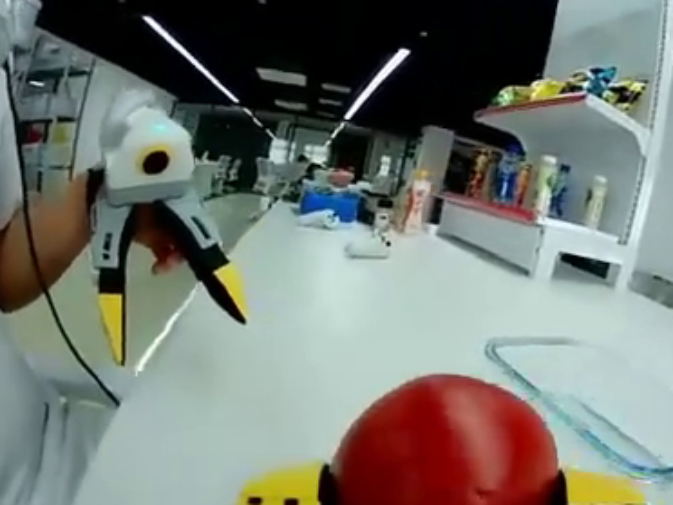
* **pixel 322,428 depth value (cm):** 24.7
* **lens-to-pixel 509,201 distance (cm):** 115.0
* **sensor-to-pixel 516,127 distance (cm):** 132.3
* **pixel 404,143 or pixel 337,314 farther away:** pixel 404,143
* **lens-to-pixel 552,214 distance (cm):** 116.5
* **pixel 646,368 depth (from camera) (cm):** 36.9
